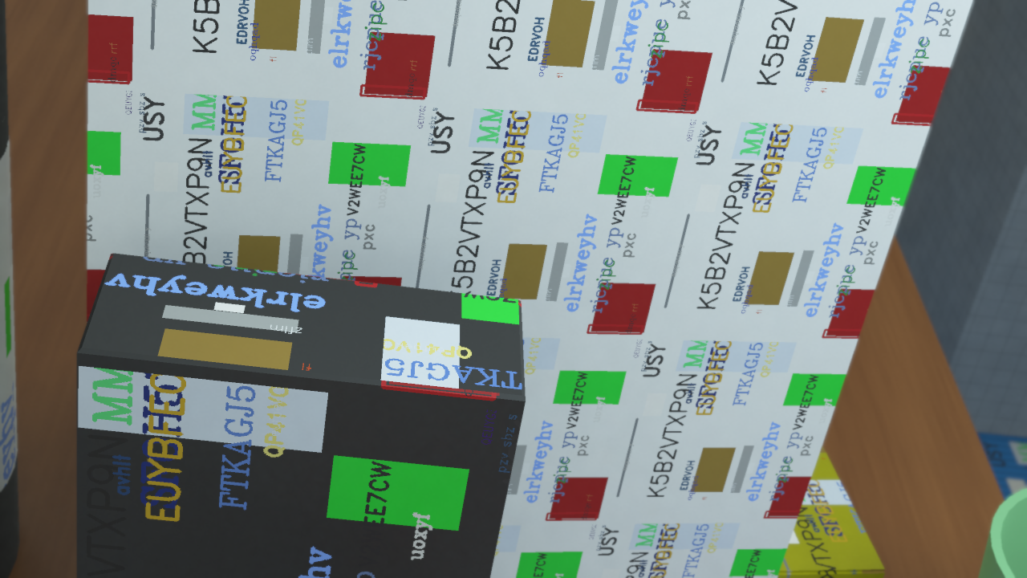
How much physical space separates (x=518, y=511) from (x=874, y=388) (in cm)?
29.8

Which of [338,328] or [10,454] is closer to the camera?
[338,328]

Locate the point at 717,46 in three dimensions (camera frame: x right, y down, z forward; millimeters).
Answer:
(45, -54, 355)

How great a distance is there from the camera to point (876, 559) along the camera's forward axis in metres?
0.558

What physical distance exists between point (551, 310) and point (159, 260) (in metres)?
0.097

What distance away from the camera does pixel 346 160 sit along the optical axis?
355 mm

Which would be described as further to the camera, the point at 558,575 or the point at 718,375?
the point at 558,575

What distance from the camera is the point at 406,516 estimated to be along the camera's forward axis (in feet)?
1.122

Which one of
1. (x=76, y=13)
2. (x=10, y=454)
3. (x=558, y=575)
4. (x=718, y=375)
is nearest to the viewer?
(x=718, y=375)

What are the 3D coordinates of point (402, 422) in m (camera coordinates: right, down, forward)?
(-0.023, 0.027, 0.327)

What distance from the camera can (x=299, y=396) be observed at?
1.060ft

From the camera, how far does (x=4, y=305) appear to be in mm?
464

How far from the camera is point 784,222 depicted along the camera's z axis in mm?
387

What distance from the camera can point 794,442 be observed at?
43.0 cm

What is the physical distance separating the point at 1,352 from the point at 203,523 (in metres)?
0.155

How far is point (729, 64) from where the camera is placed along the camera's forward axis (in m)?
0.358

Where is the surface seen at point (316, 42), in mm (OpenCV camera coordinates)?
(-42, -52, 337)

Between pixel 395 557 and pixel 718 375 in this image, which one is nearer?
pixel 395 557

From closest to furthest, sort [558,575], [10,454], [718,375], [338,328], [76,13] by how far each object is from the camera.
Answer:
[338,328] < [718,375] < [558,575] < [10,454] < [76,13]

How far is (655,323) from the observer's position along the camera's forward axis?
1.305 ft

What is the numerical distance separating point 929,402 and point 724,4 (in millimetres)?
373

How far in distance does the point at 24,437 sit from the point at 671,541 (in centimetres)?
25.7

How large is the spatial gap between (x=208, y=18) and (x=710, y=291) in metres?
0.141
